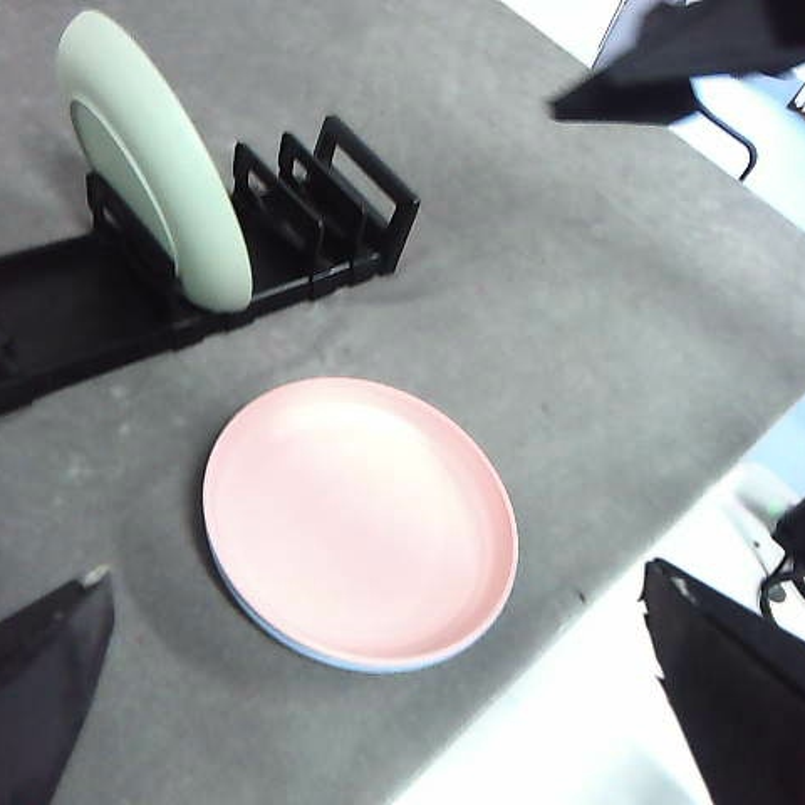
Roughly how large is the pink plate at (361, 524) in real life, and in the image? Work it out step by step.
Physical size ≈ 19.9 cm
Edges: (243, 409), (474, 640)
Size in the image = sqrt((474 - 243)^2 + (640 - 409)^2) = 327 px
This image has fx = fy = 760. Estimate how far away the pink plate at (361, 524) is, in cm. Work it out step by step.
Depth = focal length * physical size / size in the image = 760 * 19.9 / 327 = 46.3 cm
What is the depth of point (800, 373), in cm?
73.5
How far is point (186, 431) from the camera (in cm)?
50.6
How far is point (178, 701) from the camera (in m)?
0.402
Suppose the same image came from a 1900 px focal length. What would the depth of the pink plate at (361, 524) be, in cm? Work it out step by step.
Depth = focal length * physical size / size in the image = 1900 * 19.9 / 327 = 115.6 cm
